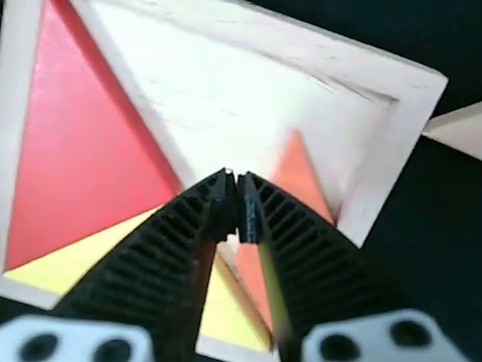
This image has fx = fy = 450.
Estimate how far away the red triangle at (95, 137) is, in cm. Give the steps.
True span ≈ 4.1 cm
Opposite edges: (24, 128), (157, 146)
Span in the image = √((157 - 24)² + (146 - 128)²) = 134 px
Distance from the camera = focal length · true span / span in the image = 450 · 4.1 / 134 = 13.8 cm
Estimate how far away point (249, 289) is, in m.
0.16
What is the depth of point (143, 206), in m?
0.15
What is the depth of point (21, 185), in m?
0.15
